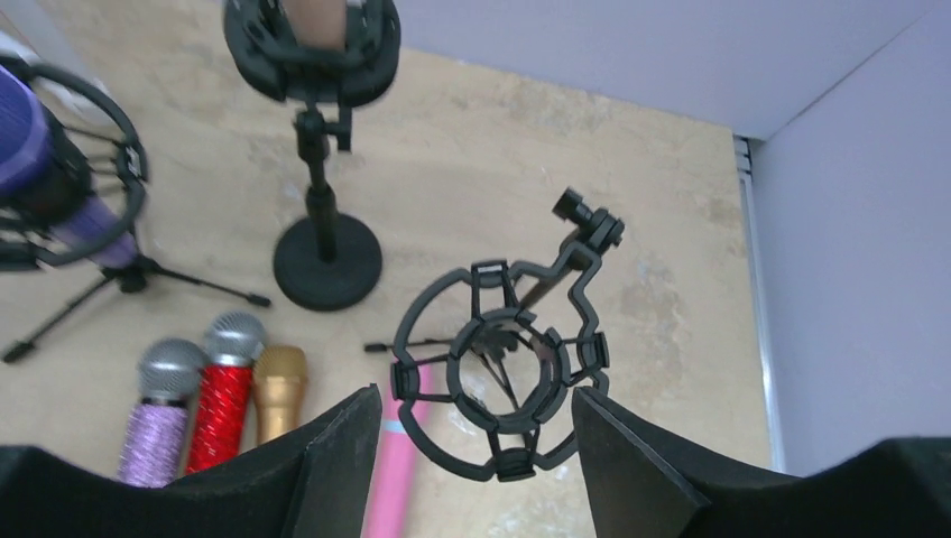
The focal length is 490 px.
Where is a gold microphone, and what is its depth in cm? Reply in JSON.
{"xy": [278, 389], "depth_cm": 42.0}
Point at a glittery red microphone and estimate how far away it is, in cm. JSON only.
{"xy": [236, 331], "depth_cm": 42.3}
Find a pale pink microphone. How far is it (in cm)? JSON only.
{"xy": [390, 493], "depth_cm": 42.2}
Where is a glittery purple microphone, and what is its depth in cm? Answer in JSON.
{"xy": [173, 359], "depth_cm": 40.7}
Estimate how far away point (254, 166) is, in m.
0.530
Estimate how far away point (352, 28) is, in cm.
29.5
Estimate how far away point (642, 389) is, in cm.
54.0
